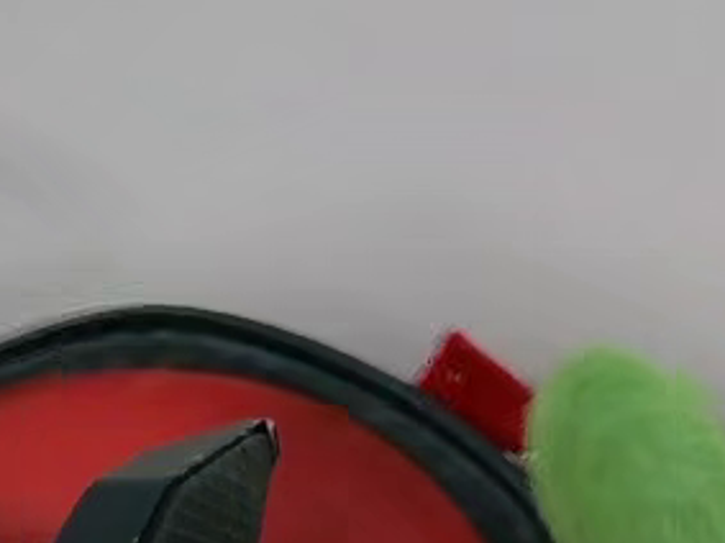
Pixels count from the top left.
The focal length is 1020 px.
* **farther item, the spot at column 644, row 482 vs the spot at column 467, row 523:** The spot at column 467, row 523
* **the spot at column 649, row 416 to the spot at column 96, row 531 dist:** 8 cm
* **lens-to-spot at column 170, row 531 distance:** 8 cm
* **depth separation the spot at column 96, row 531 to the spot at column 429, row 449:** 9 cm
